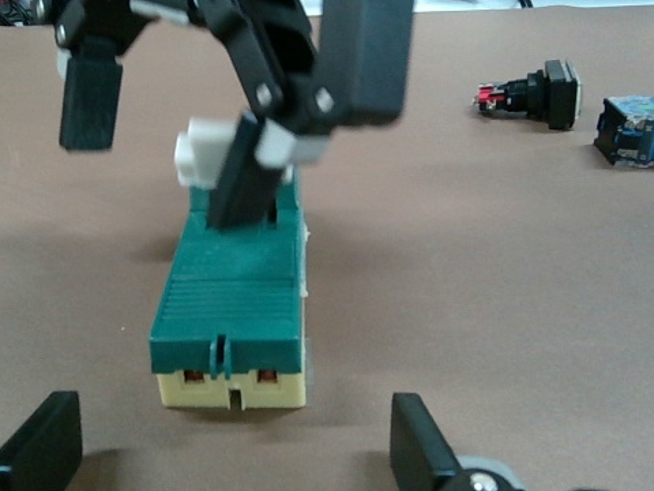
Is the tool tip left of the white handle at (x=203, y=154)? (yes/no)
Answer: no
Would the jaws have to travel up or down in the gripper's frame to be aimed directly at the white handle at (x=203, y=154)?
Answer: up
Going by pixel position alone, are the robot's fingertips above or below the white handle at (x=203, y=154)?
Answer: below
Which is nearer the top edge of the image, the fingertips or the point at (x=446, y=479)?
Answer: the fingertips
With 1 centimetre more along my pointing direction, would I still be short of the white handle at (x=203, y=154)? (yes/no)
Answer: yes
